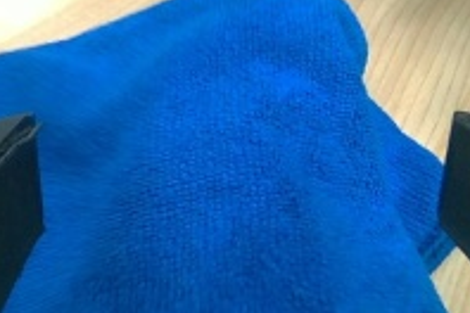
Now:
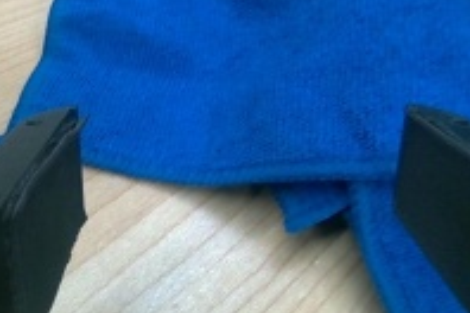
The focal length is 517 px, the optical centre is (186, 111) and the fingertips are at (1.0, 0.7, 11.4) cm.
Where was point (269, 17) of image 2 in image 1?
[72, 176]
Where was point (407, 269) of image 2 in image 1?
out of view
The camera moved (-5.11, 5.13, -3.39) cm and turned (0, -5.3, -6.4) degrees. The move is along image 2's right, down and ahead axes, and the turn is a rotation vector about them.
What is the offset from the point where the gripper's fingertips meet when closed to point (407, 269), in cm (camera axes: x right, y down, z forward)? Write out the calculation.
Same point in image 1: out of view, so can't triangulate
Depth ≈ 14.5 cm
Right of the camera = (x − centre x) × depth / focal length = (407 − 186) × 14.5 / 517 = 6.2 cm
Down from the camera = (y − centre y) × depth / focal length = (269 − 111) × 14.5 / 517 = 4.4 cm
From the fingertips = (right, down, depth) − fingertips = (6.2, 4.4, 14.5) − (1.0, 0.7, 11.4) = (5.2, 3.7, 3.1) cm
Between the fingers? no
